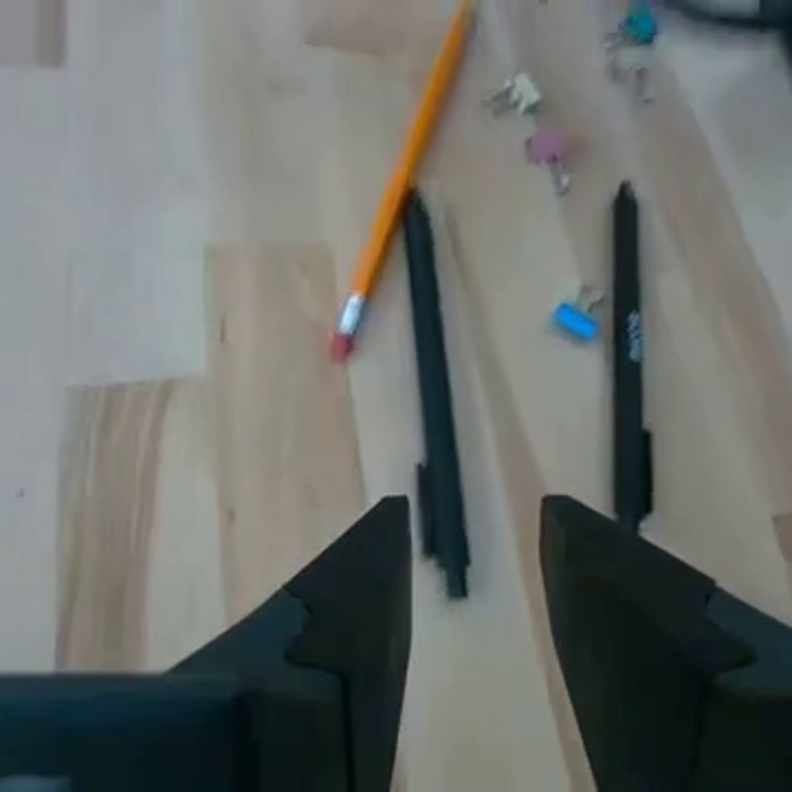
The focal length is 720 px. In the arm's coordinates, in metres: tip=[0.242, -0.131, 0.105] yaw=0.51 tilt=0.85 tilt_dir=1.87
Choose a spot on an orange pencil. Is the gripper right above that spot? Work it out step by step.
Orange pencil: at (447, 62)
Where the gripper would land: (366, 638)
Offset right in the image ≈ 0.024 m
Offset up in the image ≈ 0.225 m
Image right, in the arm's axes = (cos(yaw), sin(yaw)) = (cos(0.51), sin(0.51)) = (0.873, 0.488)
Image up, in the arm's axes = (-sin(yaw), cos(yaw)) = (-0.488, 0.873)
Move = offset right × image right + offset up × image up = 0.024 × (0.873, 0.488) + 0.225 × (-0.488, 0.873) = (-0.089, 0.208) m
Target = tip + move = (0.242, -0.131) + (-0.089, 0.208) = (0.153, 0.077) m
Distance to move = √((-0.089)² + 0.208²) = 0.226 m
Lined up (within 0.02 m)? 0.226 ≥ 0.02, so no
